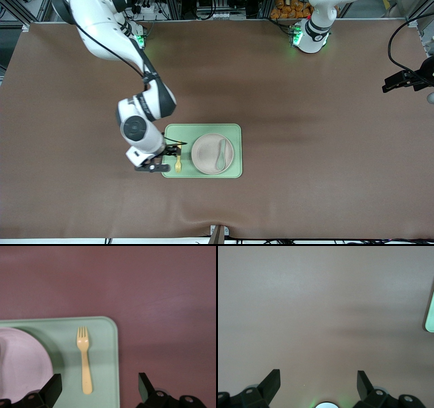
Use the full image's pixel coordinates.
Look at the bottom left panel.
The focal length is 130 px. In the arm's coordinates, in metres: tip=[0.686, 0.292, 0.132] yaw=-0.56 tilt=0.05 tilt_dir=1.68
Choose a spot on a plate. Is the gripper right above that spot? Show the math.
Plate: pixel (20, 361)
Where the gripper would land: (105, 349)
Gap right in the image ≈ -0.192 m
Gap up in the image ≈ -0.023 m
Image right, in the arm's axes = (cos(yaw), sin(yaw)) = (cos(-0.56), sin(-0.56)) = (0.847, -0.531)
Image up, in the arm's axes = (-sin(yaw), cos(yaw)) = (0.531, 0.847)
Move = gap right * image right + gap up * image up = -0.192 * (0.847, -0.531) + (-0.023) * (0.531, 0.847) = (-0.175, 0.082) m
Goal = tip + move = (0.686, 0.292) + (-0.175, 0.082) = (0.511, 0.374) m
Distance to move = sqrt((-0.175)^2 + 0.082^2) = 0.193 m
Lined up (within 0.02 m)? 0.193 >= 0.02, so no
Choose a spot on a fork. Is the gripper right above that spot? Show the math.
Fork: pixel (84, 357)
Where the gripper would land: (105, 349)
Gap right in the image ≈ -0.045 m
Gap up in the image ≈ -0.018 m
Image right, in the arm's axes = (cos(yaw), sin(yaw)) = (cos(-0.56), sin(-0.56)) = (0.847, -0.531)
Image up, in the arm's axes = (-sin(yaw), cos(yaw)) = (0.531, 0.847)
Move = gap right * image right + gap up * image up = -0.045 * (0.847, -0.531) + (-0.018) * (0.531, 0.847) = (-0.048, 0.009) m
Goal = tip + move = (0.686, 0.292) + (-0.048, 0.009) = (0.638, 0.301) m
Distance to move = sqrt((-0.048)^2 + 0.009^2) = 0.049 m
Lined up (within 0.02 m)? 0.049 >= 0.02, so no
